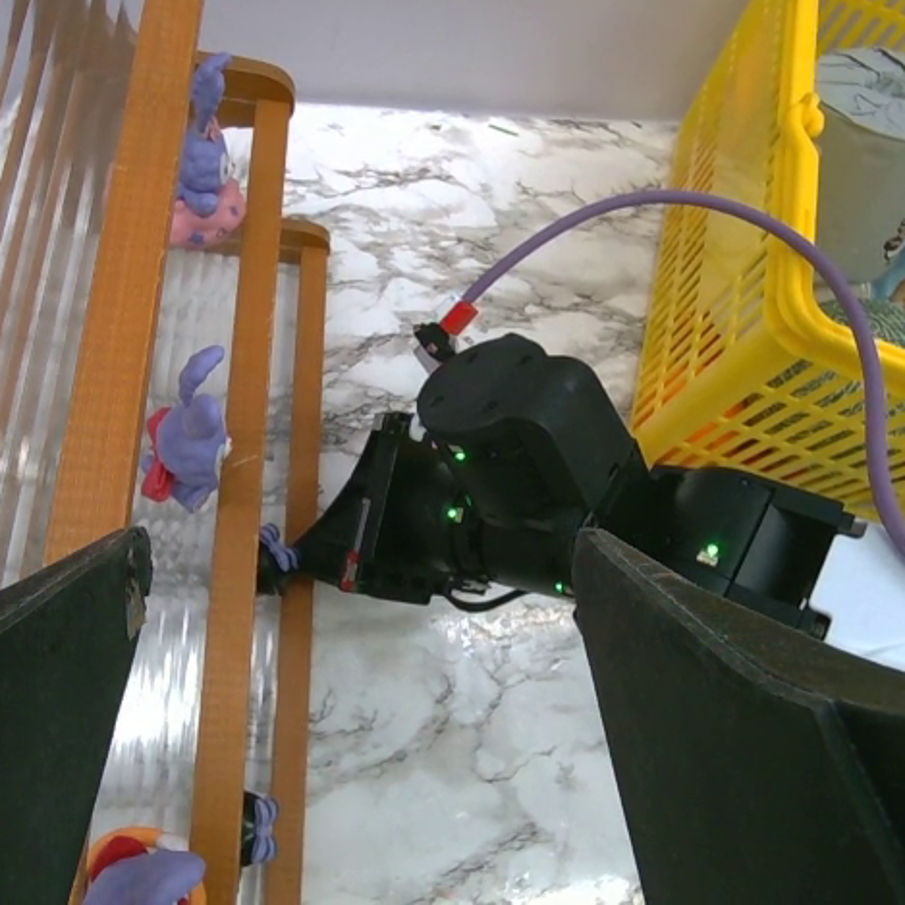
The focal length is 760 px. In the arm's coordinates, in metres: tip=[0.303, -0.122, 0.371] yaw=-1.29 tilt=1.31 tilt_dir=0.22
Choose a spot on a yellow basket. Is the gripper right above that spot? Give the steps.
Yellow basket: at (726, 394)
Where the gripper would land: (252, 713)
Offset right in the picture ≈ 0.263 m
Offset up in the picture ≈ 0.175 m
Picture right, in the arm's axes = (cos(yaw), sin(yaw)) = (cos(-1.29), sin(-1.29)) = (0.277, -0.961)
Picture up, in the arm's axes = (-sin(yaw), cos(yaw)) = (0.961, 0.277)
Move = offset right * picture right + offset up * picture up = 0.263 * (0.277, -0.961) + 0.175 * (0.961, 0.277) = (0.241, -0.204) m
New position = tip + move = (0.303, -0.122) + (0.241, -0.204) = (0.544, -0.326) m
Distance to move = sqrt(0.241^2 + (-0.204)^2) = 0.316 m
Lined up (within 0.02 m)? 0.316 >= 0.02, so no
